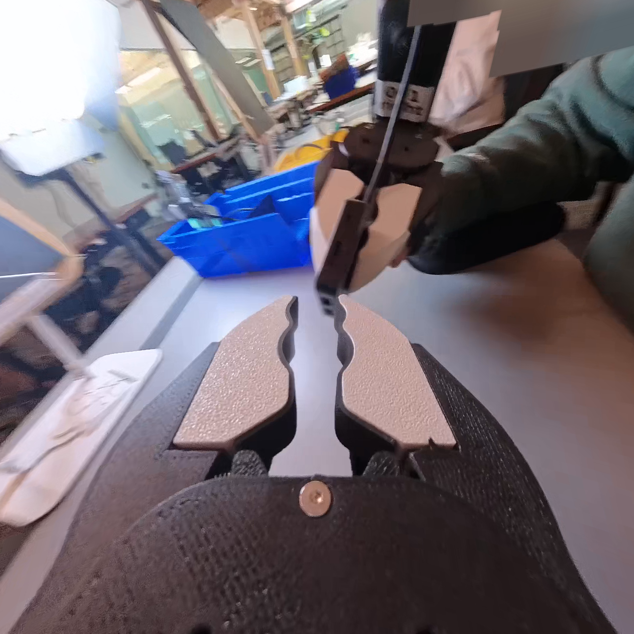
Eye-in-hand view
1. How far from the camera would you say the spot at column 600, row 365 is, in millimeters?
roughly 199 mm
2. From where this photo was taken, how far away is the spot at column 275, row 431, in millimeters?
roughly 69 mm
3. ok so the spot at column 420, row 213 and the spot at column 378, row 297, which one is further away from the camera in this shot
the spot at column 378, row 297
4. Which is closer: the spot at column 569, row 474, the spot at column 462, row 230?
the spot at column 569, row 474
